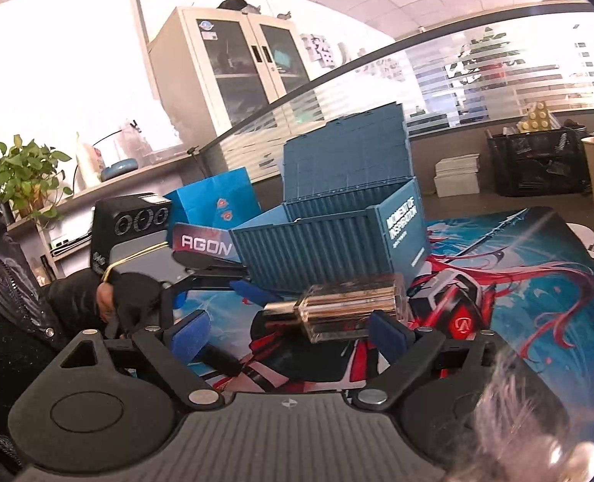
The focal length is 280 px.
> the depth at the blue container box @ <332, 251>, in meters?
about 0.268m
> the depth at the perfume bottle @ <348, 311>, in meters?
about 0.223m
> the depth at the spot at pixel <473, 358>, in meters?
about 0.067m
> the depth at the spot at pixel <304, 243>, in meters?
about 0.289m
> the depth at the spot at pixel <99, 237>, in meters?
about 0.210m
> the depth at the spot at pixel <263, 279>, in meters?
about 0.362m
